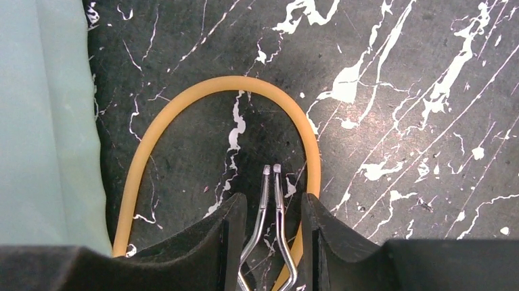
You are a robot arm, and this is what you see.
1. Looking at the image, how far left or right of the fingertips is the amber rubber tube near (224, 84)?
24 millimeters to the left.
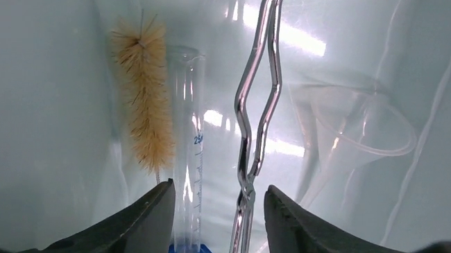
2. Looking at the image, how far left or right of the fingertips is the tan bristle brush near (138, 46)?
37 millimeters to the left.
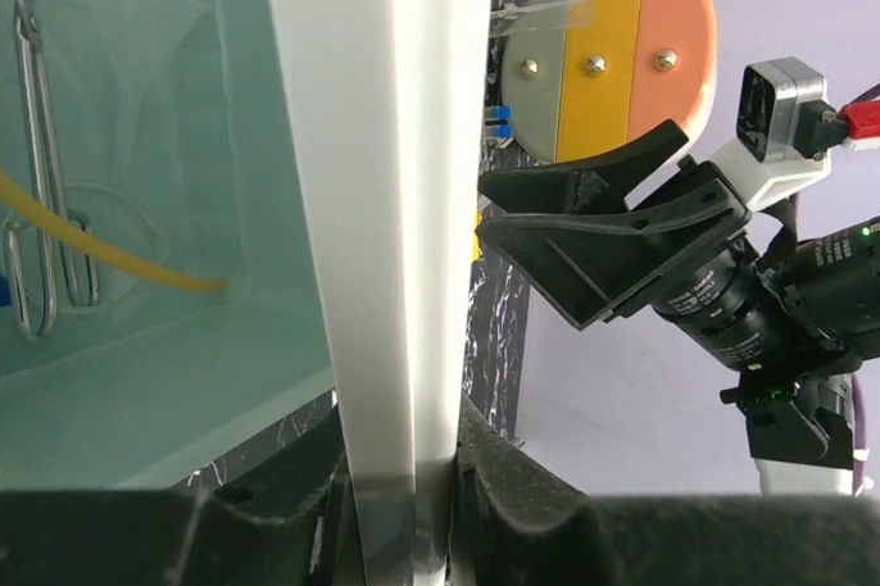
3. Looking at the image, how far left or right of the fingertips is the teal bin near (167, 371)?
112 millimeters to the left.
